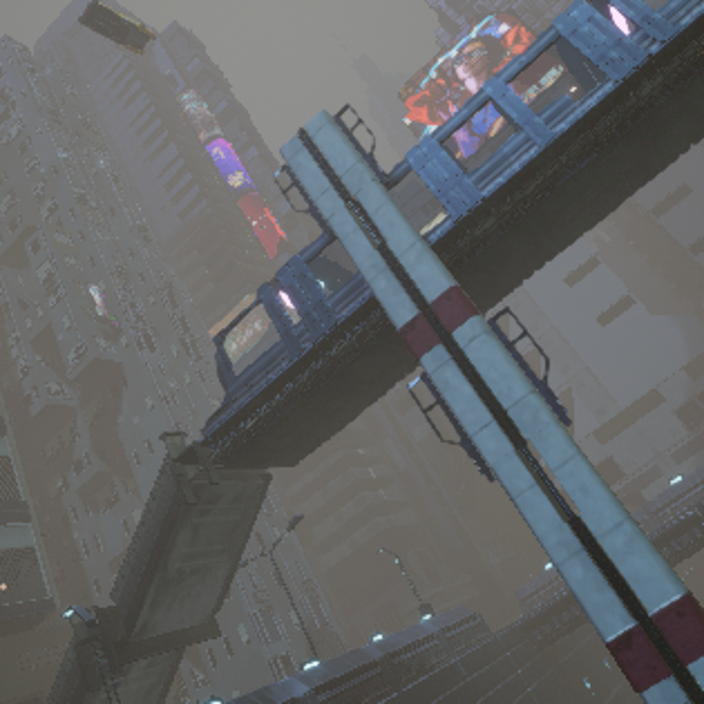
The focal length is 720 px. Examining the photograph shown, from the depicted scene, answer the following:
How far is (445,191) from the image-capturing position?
21851mm

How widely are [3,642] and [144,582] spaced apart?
1970 centimetres

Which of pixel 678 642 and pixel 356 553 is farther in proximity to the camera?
pixel 356 553

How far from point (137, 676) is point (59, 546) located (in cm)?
3299

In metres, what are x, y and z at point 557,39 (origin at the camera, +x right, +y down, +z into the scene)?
(6.26, -9.61, 20.87)

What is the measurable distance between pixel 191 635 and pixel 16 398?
37688 millimetres

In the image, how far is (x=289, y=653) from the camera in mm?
50170

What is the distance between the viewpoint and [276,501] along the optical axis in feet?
206

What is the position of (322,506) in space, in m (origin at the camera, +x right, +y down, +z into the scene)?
(-3.22, 15.58, 78.51)

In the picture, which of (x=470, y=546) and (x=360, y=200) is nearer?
(x=360, y=200)

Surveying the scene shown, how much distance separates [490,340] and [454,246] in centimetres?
369

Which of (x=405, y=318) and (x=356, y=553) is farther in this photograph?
(x=356, y=553)

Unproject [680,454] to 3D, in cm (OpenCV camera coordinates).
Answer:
(3412, 1000, 7810)

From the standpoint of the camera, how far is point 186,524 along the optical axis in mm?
26364

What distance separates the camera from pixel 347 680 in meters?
29.6

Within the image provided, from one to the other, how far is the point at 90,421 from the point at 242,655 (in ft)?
72.4

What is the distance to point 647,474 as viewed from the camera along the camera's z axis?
79.5 m

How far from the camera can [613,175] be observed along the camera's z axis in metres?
21.9

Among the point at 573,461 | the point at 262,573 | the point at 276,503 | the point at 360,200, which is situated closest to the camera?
the point at 573,461

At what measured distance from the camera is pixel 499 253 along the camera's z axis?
22.4 metres

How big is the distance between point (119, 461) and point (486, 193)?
154 ft

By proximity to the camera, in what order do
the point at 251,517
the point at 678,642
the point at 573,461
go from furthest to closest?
the point at 251,517
the point at 573,461
the point at 678,642

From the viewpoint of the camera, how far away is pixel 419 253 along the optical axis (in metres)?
20.8
